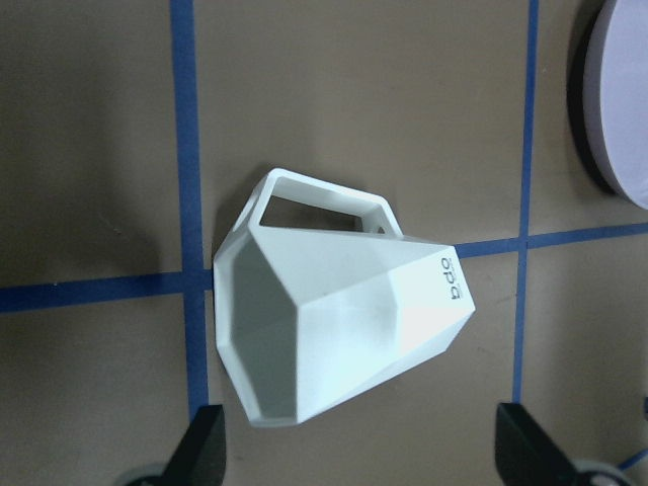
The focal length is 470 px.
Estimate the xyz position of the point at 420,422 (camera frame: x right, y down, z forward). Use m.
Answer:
(0.061, 0.119, 0.308)

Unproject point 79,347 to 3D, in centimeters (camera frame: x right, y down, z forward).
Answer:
(-10.5, 4.4, 19.7)

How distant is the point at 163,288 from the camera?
0.695 ft

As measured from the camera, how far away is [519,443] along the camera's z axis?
128 mm

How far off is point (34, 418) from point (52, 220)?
0.08m

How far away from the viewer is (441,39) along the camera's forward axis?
0.917ft

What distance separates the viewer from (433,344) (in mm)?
218

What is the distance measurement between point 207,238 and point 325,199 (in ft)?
0.20

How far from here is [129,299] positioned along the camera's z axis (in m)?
0.20

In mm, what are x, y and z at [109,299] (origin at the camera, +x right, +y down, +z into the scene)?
(-94, 24, 201)

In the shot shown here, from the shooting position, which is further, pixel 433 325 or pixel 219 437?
pixel 433 325

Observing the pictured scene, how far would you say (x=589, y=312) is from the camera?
398 millimetres

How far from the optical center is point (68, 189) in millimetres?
188

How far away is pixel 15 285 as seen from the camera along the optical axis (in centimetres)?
18.3

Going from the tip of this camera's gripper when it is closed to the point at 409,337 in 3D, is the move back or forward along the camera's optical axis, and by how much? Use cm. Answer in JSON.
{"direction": "forward", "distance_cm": 3.7}

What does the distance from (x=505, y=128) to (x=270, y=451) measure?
251 mm

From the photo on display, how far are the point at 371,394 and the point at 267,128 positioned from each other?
16.7 cm

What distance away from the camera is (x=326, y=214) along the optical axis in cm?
25.1

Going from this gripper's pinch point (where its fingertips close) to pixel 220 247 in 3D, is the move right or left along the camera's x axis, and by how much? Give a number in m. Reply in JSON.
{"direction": "left", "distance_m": 0.062}

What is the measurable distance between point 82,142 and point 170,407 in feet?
0.41

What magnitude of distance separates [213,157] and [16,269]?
91 mm

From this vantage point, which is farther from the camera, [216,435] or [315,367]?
[315,367]

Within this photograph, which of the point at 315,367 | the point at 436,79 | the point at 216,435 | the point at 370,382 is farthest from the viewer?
the point at 436,79

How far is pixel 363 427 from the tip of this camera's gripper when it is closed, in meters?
0.13

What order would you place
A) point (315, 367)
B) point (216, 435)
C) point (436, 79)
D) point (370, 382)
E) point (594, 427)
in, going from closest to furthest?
point (216, 435) < point (315, 367) < point (370, 382) < point (436, 79) < point (594, 427)

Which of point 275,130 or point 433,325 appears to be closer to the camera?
point 433,325

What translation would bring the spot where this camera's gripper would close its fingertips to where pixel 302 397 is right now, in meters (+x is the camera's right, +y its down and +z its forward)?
(-0.021, -0.003, 0.006)
